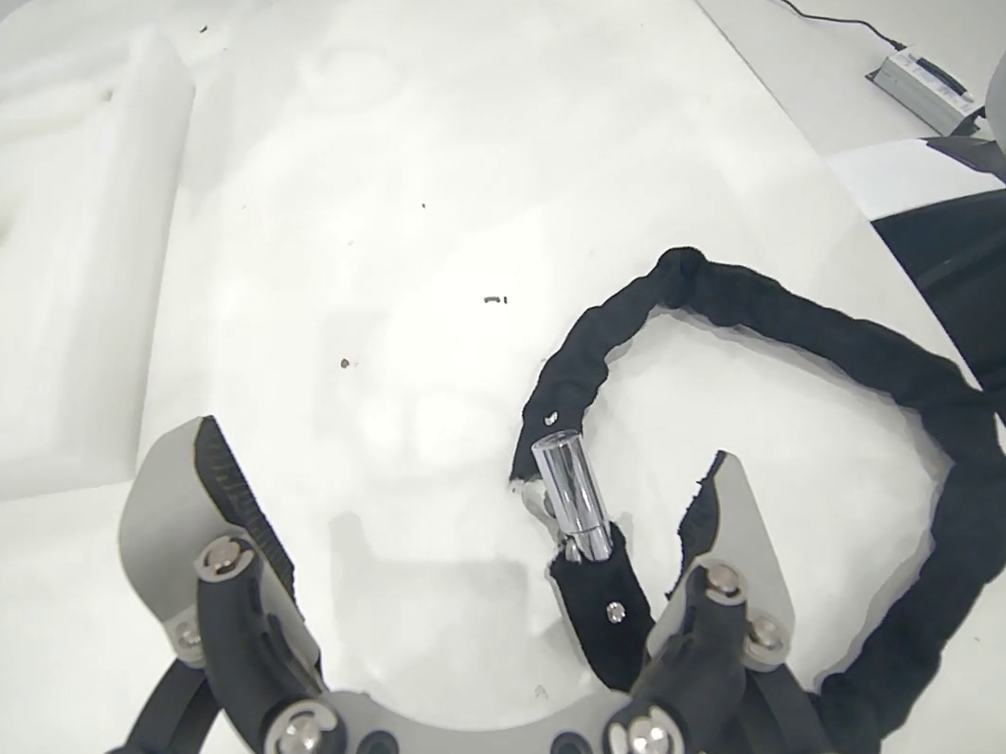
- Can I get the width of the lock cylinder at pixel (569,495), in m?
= 0.018
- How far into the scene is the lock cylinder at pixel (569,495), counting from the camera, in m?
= 0.168
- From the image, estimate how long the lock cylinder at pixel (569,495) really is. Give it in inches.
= 1.9
